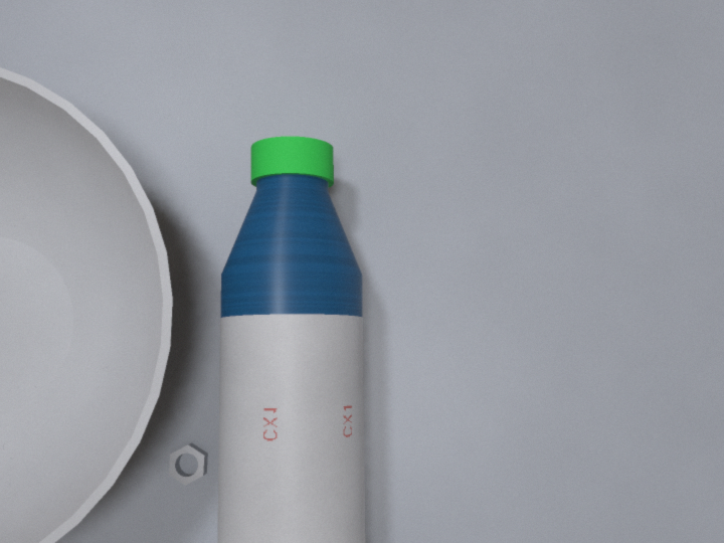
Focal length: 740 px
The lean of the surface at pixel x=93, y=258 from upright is 55 deg.
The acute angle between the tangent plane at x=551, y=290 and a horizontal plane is 0 deg.
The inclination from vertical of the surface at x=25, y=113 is 25 deg.
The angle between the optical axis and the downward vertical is 7 deg.
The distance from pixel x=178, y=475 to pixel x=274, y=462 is 6.0 cm.
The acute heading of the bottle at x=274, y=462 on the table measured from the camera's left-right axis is 89 deg.
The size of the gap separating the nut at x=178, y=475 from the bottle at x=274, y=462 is 1.4 cm.
